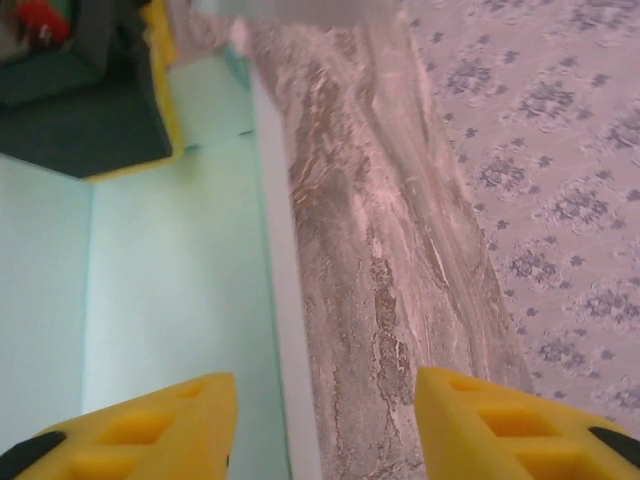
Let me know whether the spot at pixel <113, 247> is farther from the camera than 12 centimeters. yes
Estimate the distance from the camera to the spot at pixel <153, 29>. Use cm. The z-distance from the camera to the spot at pixel <153, 29> is 11.9 centimeters.
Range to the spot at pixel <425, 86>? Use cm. Seen from the camera, the spot at pixel <425, 86> lies at a depth of 43.6 centimeters.
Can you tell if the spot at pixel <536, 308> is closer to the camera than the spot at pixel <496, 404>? no
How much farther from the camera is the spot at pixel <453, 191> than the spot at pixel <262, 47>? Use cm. Subtracting the depth of the spot at pixel <262, 47> from that of the spot at pixel <453, 191> gives 15.4 centimeters.
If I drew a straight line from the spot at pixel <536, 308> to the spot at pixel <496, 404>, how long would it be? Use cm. The spot at pixel <536, 308> and the spot at pixel <496, 404> are 46.6 centimeters apart.
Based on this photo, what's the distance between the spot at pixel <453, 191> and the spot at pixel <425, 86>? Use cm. A string stretched from the spot at pixel <453, 191> to the spot at pixel <425, 86> would measure 12.2 centimeters.
